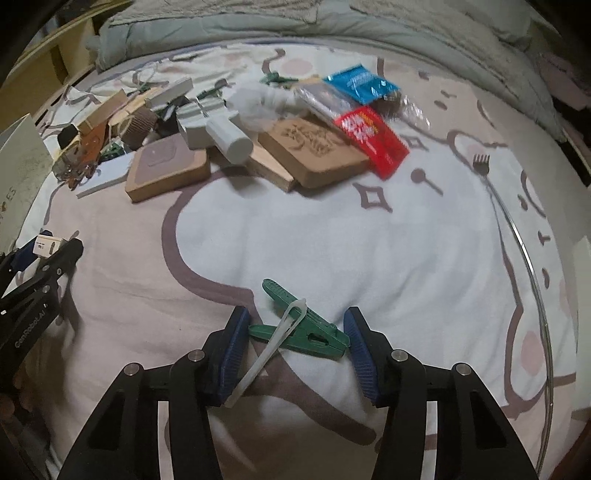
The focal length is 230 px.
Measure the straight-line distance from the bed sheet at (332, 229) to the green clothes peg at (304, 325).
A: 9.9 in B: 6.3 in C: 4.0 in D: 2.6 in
D
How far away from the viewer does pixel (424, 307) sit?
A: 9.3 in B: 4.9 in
B
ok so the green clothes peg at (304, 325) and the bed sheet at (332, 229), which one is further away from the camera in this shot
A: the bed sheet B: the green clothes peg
A
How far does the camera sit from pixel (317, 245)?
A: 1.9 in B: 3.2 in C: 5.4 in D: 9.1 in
C
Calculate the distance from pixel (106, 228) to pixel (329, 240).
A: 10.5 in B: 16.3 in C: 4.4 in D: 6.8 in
D
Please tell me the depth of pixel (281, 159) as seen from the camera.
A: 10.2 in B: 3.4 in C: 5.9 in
C
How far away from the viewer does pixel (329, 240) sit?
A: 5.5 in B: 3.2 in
A
